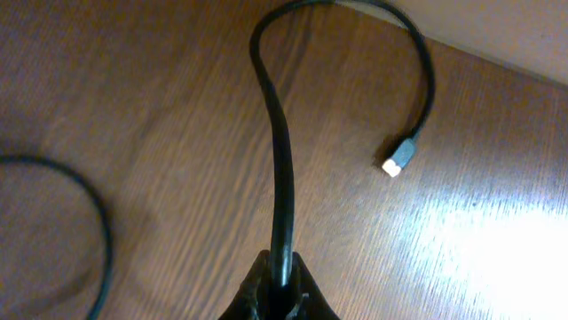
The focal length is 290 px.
Pixel (193,241) appears at a camera distance of 18.9 cm.
Pixel (59,36) has a depth from the camera of 20.4 cm.
A string stretched from pixel (77,164) to pixel (224,196) would measure 10.1 cm.
The camera sees pixel (77,164) at a depth of 19.3 cm.
Along the camera's viewing axis, pixel (245,236) is 19.2 cm out.
